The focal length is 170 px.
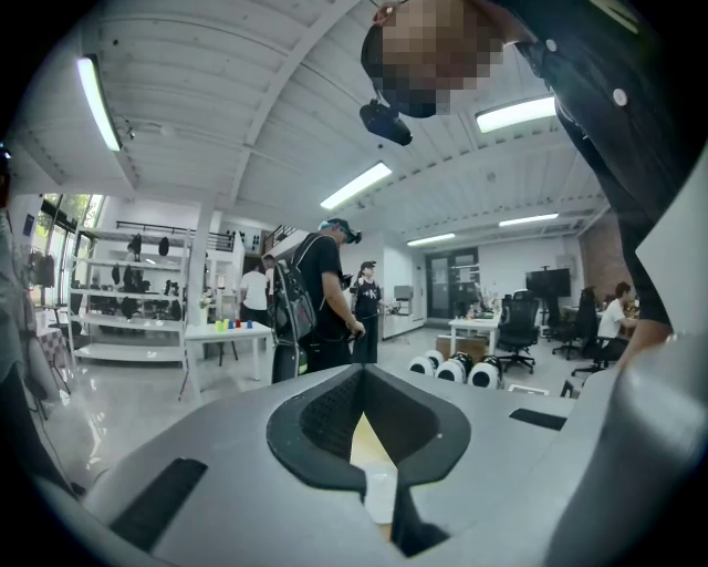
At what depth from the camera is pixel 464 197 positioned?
2.570 m

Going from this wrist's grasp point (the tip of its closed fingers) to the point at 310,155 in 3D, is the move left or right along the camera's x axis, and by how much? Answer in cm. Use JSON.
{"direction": "left", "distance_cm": 62.4}

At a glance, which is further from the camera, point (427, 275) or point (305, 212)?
point (427, 275)

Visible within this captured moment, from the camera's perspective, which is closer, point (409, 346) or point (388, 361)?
point (388, 361)

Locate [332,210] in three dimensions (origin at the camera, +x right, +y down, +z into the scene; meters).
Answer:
(-0.540, -1.479, 3.276)

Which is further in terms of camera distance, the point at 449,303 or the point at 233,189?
the point at 449,303

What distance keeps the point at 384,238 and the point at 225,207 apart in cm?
345.1

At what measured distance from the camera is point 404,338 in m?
3.963

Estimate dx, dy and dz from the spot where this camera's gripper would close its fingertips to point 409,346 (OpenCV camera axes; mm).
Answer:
(1077, 1297, 3224)

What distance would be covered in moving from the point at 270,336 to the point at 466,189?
3522 millimetres

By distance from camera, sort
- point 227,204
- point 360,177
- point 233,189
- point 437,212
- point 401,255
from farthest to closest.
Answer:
1. point 401,255
2. point 437,212
3. point 227,204
4. point 233,189
5. point 360,177

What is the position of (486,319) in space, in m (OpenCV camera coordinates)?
(1.801, 0.525, 2.002)

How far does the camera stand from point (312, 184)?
7.846ft

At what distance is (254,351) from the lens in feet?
5.825

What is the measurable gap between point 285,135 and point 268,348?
2321 mm

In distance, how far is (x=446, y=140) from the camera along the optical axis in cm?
145.9

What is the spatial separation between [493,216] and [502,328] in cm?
231.9

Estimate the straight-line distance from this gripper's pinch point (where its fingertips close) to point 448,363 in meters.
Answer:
1.857

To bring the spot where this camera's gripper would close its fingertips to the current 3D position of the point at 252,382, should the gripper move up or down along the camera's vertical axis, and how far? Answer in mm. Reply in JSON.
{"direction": "down", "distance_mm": 1167}

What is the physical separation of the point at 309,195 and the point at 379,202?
1.240 metres

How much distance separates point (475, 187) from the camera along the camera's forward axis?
2232 mm

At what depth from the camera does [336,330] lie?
934 millimetres

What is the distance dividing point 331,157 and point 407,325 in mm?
4216

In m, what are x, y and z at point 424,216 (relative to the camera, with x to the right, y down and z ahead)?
(1.442, -1.452, 3.402)

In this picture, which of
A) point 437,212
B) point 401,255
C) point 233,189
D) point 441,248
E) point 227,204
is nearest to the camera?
point 233,189

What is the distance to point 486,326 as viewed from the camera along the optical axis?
1.626m

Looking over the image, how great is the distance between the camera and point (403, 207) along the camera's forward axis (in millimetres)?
3081
